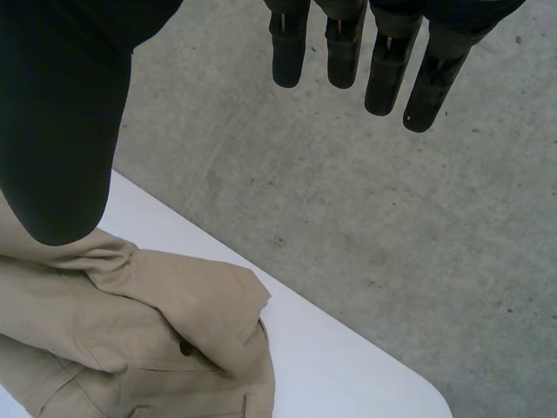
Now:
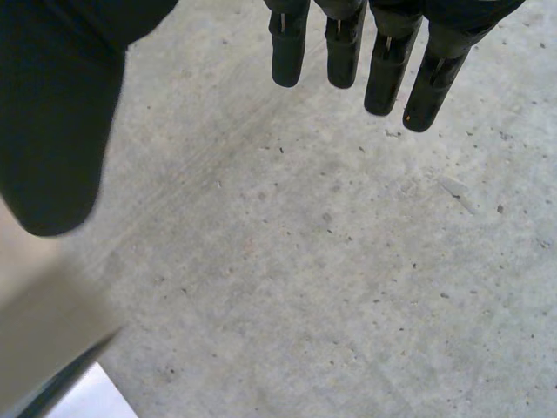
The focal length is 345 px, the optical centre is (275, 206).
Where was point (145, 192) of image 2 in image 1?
[217, 118]
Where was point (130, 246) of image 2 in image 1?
[221, 162]
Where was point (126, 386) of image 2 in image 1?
[252, 257]
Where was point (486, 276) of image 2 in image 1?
[510, 104]
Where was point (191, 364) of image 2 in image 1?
[292, 231]
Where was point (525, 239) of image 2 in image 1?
[545, 61]
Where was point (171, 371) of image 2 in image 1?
[280, 240]
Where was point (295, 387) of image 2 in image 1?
[370, 227]
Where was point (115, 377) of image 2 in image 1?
[243, 253]
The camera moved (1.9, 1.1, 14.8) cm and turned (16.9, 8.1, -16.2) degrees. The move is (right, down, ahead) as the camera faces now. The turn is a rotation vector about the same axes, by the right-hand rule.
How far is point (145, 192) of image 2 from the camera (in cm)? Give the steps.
Same point in image 1: (217, 118)
Lens distortion: small
Corrected for the turn = (217, 118) rotated by (-16.9, -8.1, 16.2) degrees = (182, 200)
Parallax in x = 182 − 145 = 37 px
Pixels from centre = 182 − 275 = -93 px
Depth = (focal length × move right − pixels from centre × move ahead) / parallax = (345 × 1.9 − (-93) × 14.8) / 37 = (655.5 − (-1376.4)) / 37 = 2031.9 / 37 = 54.9 cm
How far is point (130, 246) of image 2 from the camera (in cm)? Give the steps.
Same point in image 1: (221, 162)
Lens distortion: small
Corrected for the turn = (221, 162) rotated by (-16.9, -8.1, 16.2) degrees = (170, 243)
Parallax in x = 170 − 130 = 40 px
Pixels from centre = 170 − 275 = -105 px
Depth = (focal length × move right − pixels from centre × move ahead) / parallax = (345 × 1.9 − (-105) × 14.8) / 40 = (655.5 − (-1554)) / 40 = 2209.5 / 40 = 55.2 cm
